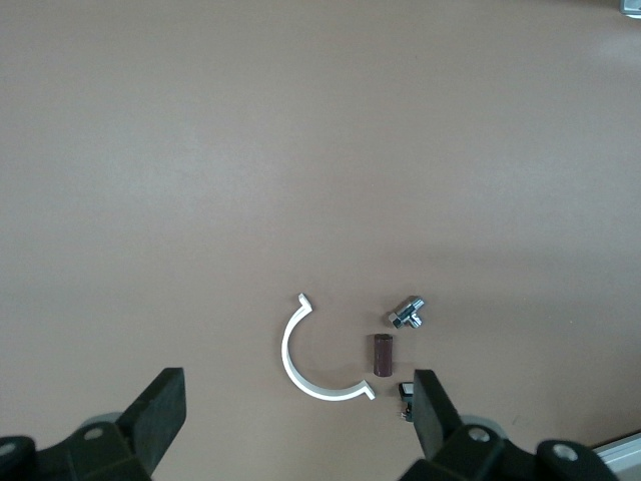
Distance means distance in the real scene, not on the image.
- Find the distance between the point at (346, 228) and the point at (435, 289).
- Around 17.1 cm.
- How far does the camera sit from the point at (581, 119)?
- Around 59.4 cm.
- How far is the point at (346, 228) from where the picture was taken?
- Around 60.8 cm.
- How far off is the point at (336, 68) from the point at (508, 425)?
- Around 63.7 cm.
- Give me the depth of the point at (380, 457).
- Around 64.2 cm.
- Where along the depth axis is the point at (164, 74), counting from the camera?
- Around 58.6 cm.
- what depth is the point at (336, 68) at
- Around 58.6 cm.
